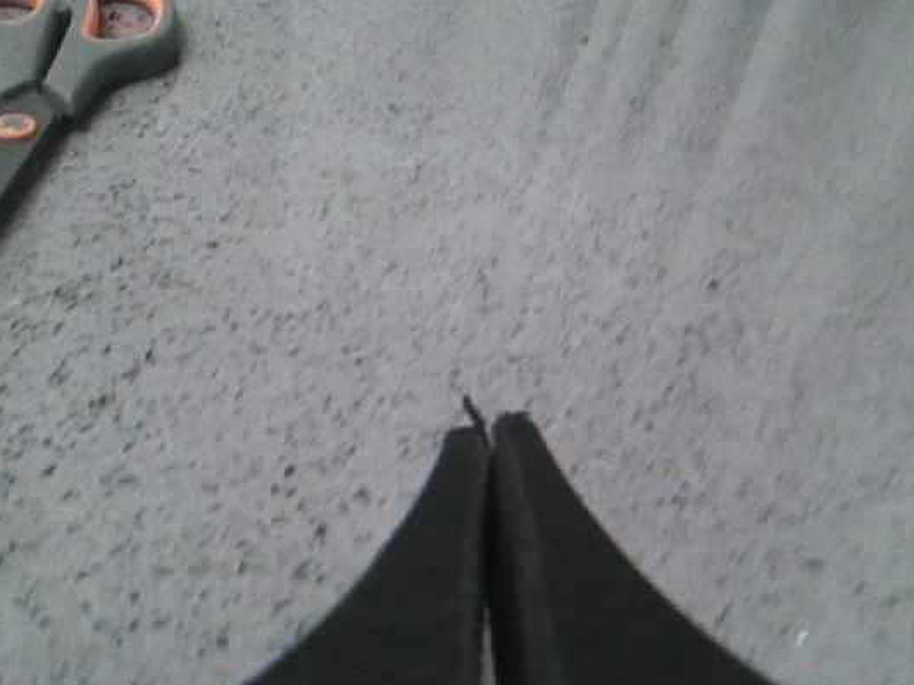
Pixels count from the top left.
Prompt: Tell me how far the end effector's fingertips are from the scissors @ (x=49, y=81). Report lengths in mm. Just the number.
Response: 210

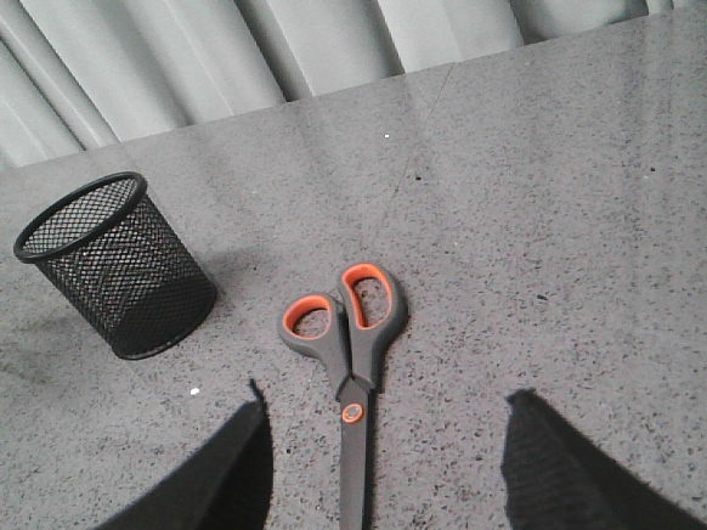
Prompt: Tell me how far the end effector's fingertips are from the scissors @ (x=352, y=347). Report lengths in mm. Just the number.
Response: 212

